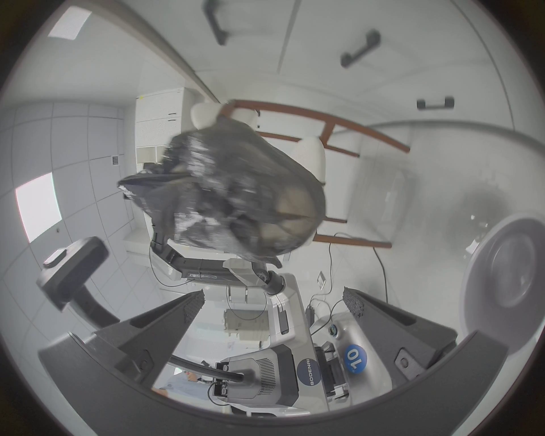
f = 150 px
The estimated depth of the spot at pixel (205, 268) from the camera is 17.3 in.
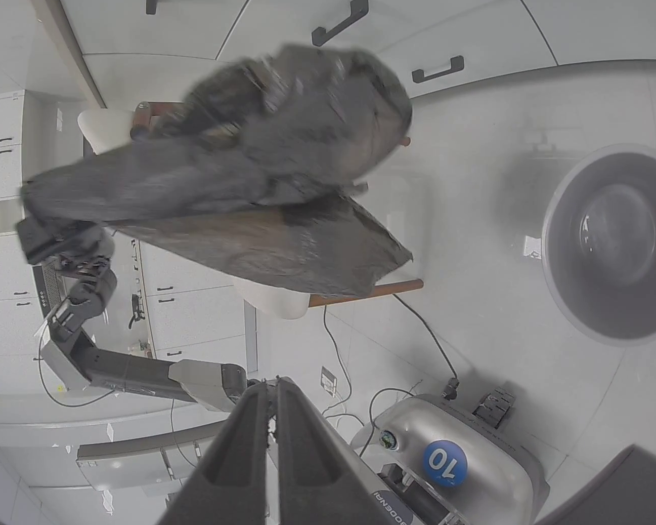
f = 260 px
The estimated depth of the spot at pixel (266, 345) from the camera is 69.2 in.
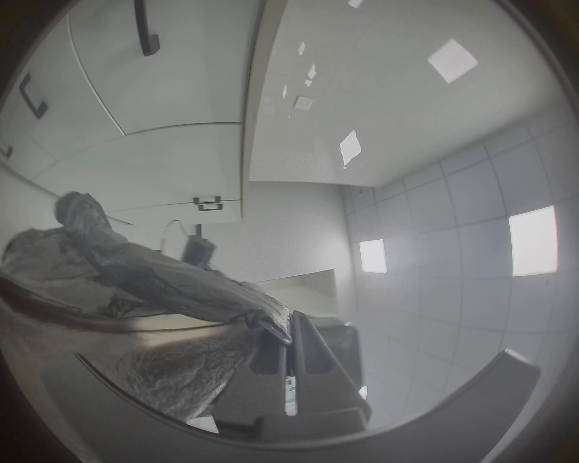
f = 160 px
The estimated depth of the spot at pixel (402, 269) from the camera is 75.8 in.
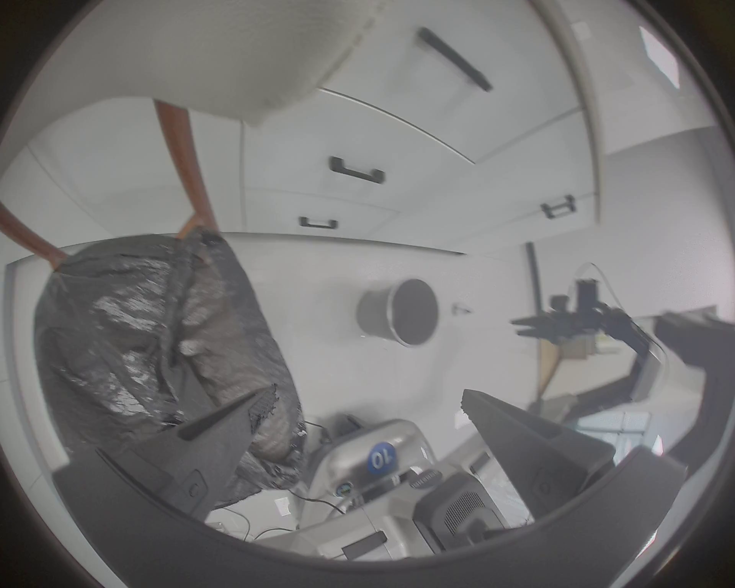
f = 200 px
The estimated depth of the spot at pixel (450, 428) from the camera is 39.3 in.
